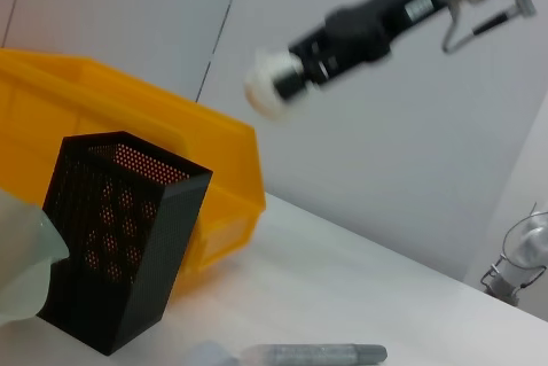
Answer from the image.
The span of the pen holder along its longest direction is 13 cm.
Between the yellow bin and the pen holder, the object deeper in the scene is the yellow bin.
